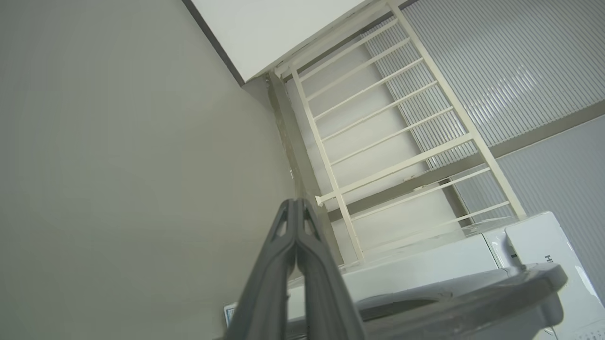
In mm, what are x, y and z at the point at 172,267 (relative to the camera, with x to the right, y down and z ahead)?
(-321, 257, 576)

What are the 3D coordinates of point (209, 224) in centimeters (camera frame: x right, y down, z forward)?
(-28.7, 18.6, 72.9)

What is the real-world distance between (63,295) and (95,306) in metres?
0.059

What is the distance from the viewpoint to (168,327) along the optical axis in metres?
0.506

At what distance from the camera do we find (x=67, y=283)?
0.393 m

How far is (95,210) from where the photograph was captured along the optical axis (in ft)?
1.583

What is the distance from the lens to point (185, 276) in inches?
23.43

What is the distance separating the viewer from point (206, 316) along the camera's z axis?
59.7 centimetres

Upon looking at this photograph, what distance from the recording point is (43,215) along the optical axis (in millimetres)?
400

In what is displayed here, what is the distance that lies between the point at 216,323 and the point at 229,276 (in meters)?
0.128

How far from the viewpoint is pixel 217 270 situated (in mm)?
686

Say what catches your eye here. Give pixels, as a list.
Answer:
- pale wall [117,165]
- door [454,302]

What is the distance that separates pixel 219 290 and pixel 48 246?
0.411 meters

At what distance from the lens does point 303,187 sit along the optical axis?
1.264 metres

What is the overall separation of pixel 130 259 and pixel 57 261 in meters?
0.130
